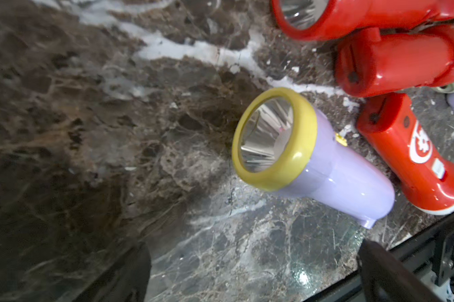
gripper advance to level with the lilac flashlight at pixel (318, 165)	1.6 centimeters.
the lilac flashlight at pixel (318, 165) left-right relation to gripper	Right.
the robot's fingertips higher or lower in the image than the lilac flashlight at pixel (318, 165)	Lower.
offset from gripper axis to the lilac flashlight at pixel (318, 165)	Right 2.7 centimeters, then up 3.1 centimeters.
